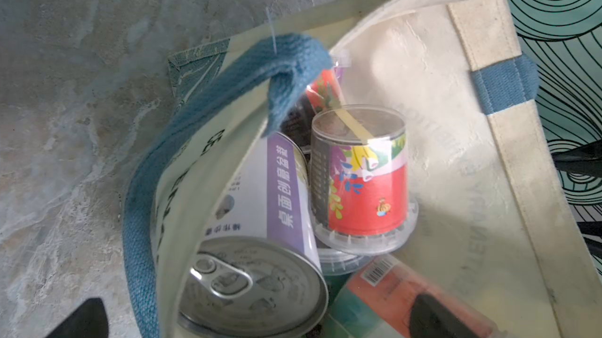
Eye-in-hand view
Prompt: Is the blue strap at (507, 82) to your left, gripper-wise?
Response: No

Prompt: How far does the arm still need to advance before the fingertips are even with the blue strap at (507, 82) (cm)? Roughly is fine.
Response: 19

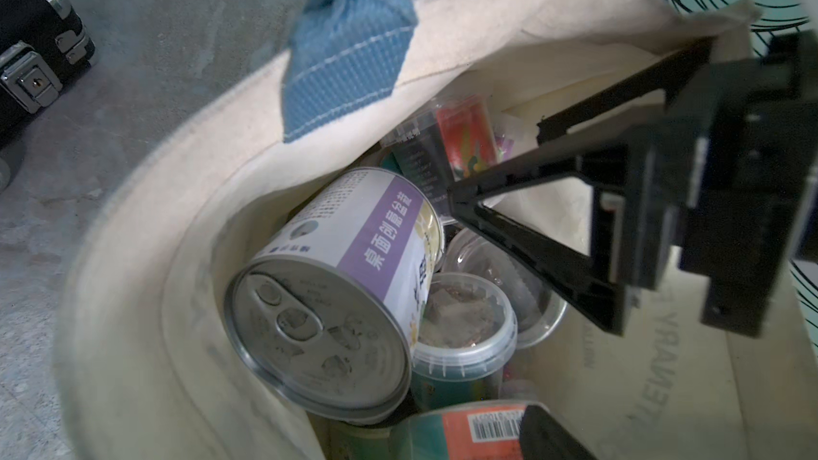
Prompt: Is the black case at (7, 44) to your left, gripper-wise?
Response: Yes

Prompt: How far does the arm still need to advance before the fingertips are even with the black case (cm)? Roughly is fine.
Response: 15

